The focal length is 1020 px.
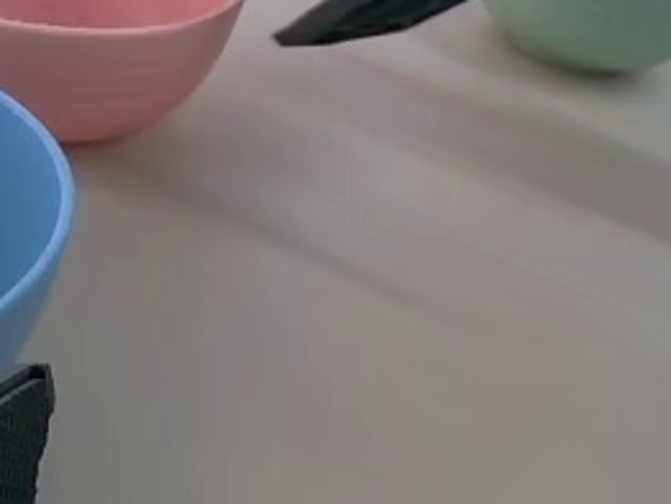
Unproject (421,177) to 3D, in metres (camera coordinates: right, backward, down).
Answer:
(0.031, -0.368, -0.026)

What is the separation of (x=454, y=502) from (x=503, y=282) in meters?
0.101

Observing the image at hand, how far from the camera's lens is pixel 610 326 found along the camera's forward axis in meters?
0.315

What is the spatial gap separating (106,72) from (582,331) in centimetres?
16.1

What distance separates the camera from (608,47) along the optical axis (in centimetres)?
46.5

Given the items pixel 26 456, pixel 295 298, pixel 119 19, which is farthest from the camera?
pixel 119 19

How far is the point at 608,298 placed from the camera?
1.073 ft

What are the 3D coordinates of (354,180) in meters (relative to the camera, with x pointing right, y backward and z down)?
(0.007, -0.356, -0.025)

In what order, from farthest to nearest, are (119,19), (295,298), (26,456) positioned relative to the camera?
1. (119,19)
2. (295,298)
3. (26,456)

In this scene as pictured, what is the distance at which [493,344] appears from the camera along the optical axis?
29.4 cm

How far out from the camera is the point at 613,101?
466mm

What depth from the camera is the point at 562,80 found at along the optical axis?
0.473m

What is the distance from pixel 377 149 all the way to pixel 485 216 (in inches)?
2.03

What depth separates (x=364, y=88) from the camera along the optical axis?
1.384 ft

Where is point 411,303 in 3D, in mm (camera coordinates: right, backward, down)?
(22, -302, 16)

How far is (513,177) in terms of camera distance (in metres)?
0.383

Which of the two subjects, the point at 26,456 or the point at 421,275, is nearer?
the point at 26,456

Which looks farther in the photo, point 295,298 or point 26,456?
point 295,298

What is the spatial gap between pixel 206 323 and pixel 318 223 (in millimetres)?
67

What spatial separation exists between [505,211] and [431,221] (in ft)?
0.109

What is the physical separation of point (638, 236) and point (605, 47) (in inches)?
5.23

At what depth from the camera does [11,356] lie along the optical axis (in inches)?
7.25
